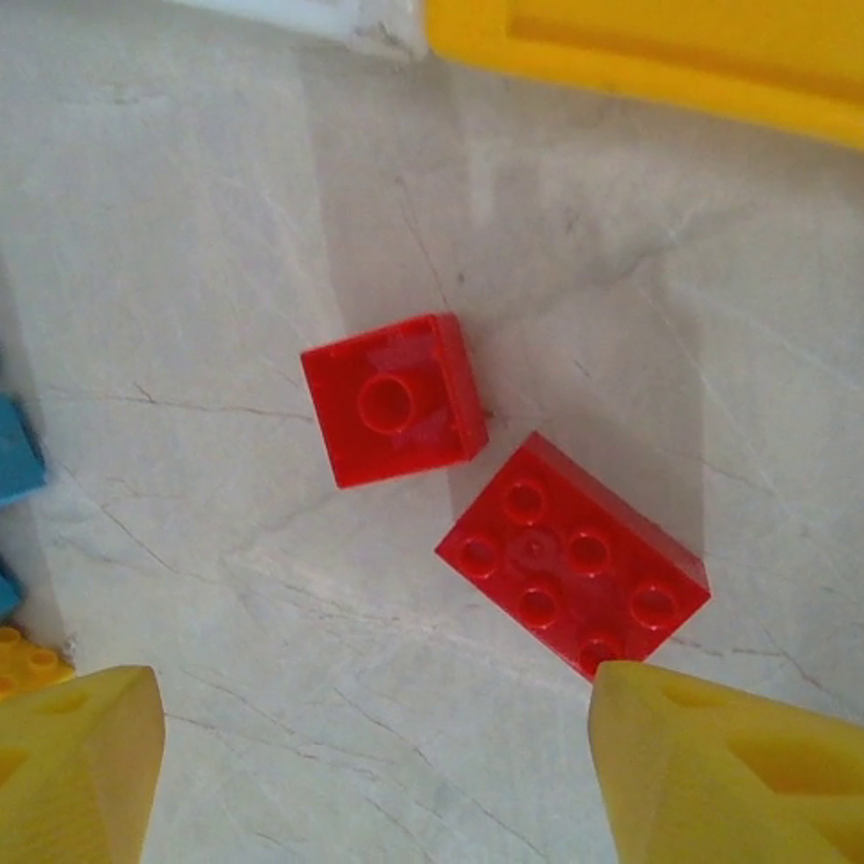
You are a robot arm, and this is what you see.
Question: The longer red brick @ 573,553 and the yellow-orange bin @ 695,54: which one is closer to the gripper's fingertips?
Answer: the longer red brick

Question: In this image, would the yellow-orange bin @ 695,54 be right or left of the square red brick @ 395,400?
Answer: right

Question: The longer red brick @ 573,553 stays where it is. Does the square red brick @ 395,400 need to move up or down in the image to get there?
Answer: down

